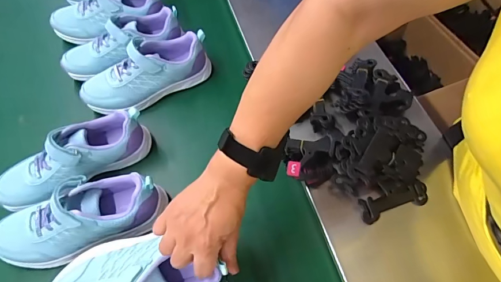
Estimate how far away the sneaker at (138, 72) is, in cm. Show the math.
Edges: (82, 100), (204, 45)
Actual size parallel to the image plane ≈ 24.6 cm
Size in the image = sqrt((204 - 82)^2 + (100 - 45)^2) = 134 px
Focal length ≈ 340 px
Distance = focal length * actual size / size in the image = 340 * 24.6 / 134 = 62.4 cm
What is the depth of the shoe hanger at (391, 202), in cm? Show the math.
Edges: (361, 213), (427, 190)
Actual size parallel to the image plane ≈ 10.1 cm
Size in the image = sqrt((427 - 361)^2 + (213 - 190)^2) = 70 px
Distance = focal length * actual size / size in the image = 340 * 10.1 / 70 = 49.1 cm
